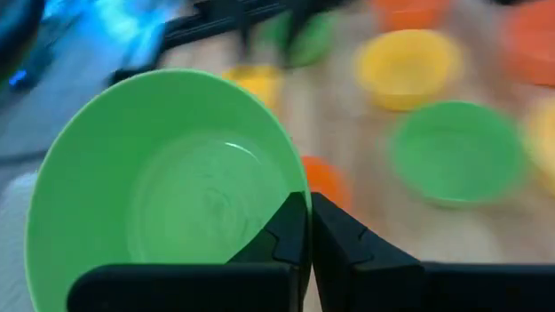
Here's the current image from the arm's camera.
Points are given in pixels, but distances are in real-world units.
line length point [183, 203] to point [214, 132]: 3.9 cm.
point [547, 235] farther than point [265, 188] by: 12.1 cm.
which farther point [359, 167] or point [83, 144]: Point [359, 167].
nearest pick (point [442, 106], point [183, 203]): Point [183, 203].
